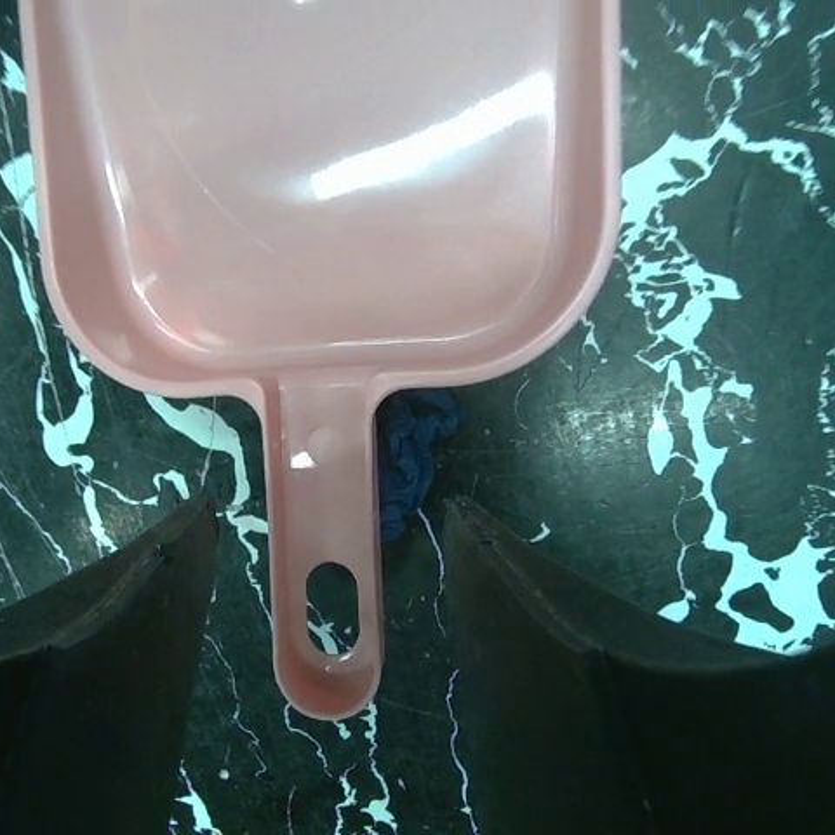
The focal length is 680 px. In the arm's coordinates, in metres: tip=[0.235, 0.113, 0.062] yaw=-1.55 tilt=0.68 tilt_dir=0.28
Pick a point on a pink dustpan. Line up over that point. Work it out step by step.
Pink dustpan: at (317, 207)
Where the gripper would land: (342, 492)
Offset right in the image ≈ -0.013 m
Offset up in the image ≈ 0.069 m
Image right, in the arm's axes = (cos(yaw), sin(yaw)) = (cos(-1.55), sin(-1.55)) = (0.021, -1.000)
Image up, in the arm's axes = (-sin(yaw), cos(yaw)) = (1.000, 0.021)
Move = offset right × image right + offset up × image up = -0.013 × (0.021, -1.000) + 0.069 × (1.000, 0.021) = (0.069, 0.014) m
New position = tip + move = (0.235, 0.113) + (0.069, 0.014) = (0.304, 0.127) m
Length of the move = √(0.069² + 0.014²) = 0.070 m
Lined up to begin with (within 0.02 m)? 0.070 ≥ 0.02, so no
